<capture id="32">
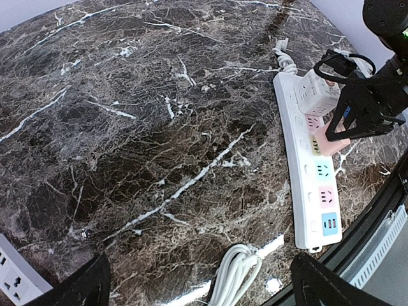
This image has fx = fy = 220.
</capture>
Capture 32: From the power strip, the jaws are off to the left as seen in the photo.
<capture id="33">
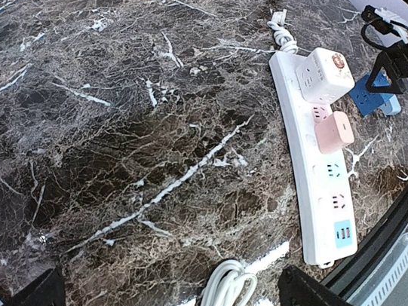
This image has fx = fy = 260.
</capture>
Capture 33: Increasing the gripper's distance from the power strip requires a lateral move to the left.
